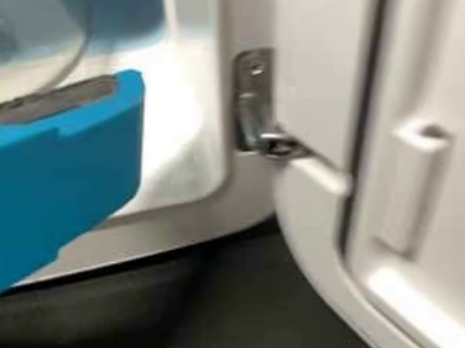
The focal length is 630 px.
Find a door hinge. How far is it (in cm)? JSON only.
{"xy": [261, 136], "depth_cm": 17.0}
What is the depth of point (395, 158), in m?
0.135
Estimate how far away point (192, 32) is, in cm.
19.5
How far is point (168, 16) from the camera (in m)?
0.238
